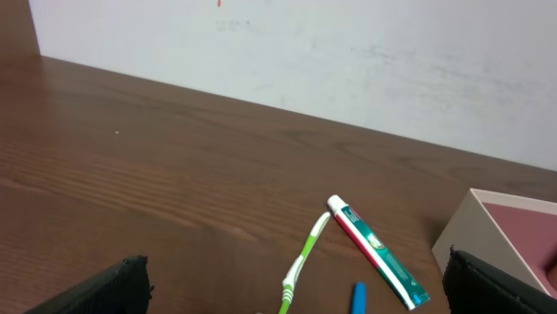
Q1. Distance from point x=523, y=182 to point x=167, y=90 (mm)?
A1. approx. 677 mm

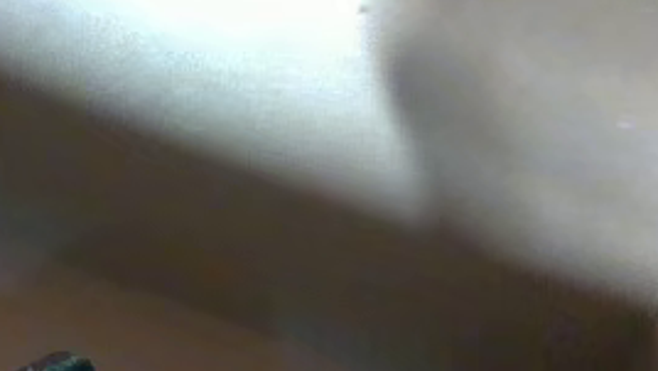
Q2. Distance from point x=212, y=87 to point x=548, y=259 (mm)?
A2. approx. 80 mm

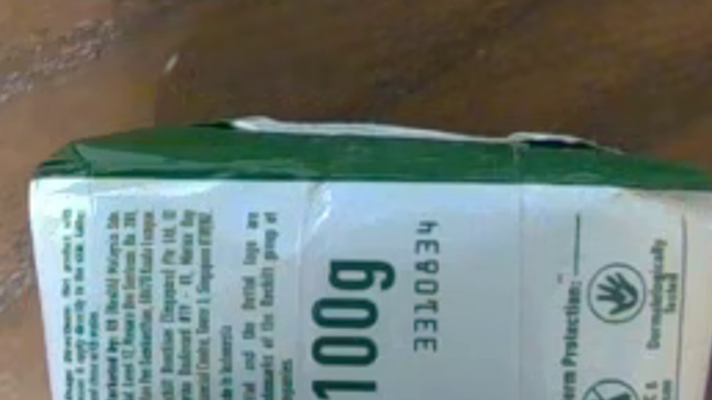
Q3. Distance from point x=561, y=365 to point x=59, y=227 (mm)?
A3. approx. 38 mm

